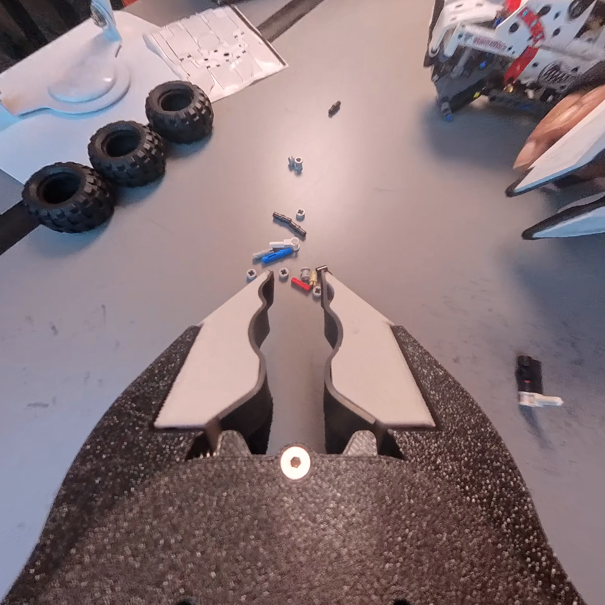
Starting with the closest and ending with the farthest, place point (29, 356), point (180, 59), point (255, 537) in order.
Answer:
point (255, 537), point (29, 356), point (180, 59)

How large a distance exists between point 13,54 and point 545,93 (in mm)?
2313

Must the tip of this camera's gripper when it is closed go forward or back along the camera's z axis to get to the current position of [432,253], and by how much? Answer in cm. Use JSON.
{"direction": "forward", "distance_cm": 5.1}

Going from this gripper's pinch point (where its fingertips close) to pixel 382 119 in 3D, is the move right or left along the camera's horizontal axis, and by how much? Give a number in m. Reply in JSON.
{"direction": "right", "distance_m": 0.079}

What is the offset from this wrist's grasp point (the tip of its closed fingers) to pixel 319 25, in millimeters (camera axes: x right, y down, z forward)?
(20, -310, 144)

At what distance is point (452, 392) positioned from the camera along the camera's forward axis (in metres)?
0.071

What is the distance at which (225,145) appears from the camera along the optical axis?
236mm

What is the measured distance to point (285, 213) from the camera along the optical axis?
21.4 centimetres

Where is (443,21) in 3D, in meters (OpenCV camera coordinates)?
(0.105, -0.211, 0.190)

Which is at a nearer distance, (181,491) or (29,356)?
(181,491)

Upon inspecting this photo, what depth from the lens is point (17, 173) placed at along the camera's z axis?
8.56 inches

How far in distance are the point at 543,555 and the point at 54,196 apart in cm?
31.0

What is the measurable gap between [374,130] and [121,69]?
0.262 meters

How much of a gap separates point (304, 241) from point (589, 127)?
0.164m

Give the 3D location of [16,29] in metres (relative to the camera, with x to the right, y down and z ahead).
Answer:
(-1.539, -1.470, 1.365)

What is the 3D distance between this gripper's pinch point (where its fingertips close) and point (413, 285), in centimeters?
9.5

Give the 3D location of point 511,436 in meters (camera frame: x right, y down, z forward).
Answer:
(0.133, 0.085, 0.161)

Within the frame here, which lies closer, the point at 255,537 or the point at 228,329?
the point at 255,537

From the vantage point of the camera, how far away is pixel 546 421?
16.4cm

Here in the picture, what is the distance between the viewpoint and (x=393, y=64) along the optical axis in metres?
0.277

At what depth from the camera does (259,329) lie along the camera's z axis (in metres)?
0.094

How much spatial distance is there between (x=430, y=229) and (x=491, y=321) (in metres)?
0.085

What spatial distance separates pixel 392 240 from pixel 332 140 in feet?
0.383

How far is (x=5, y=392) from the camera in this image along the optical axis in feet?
0.538

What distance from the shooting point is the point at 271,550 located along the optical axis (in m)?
0.041

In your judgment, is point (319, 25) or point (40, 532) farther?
point (319, 25)

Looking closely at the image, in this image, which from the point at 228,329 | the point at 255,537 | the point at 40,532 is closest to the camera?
the point at 255,537
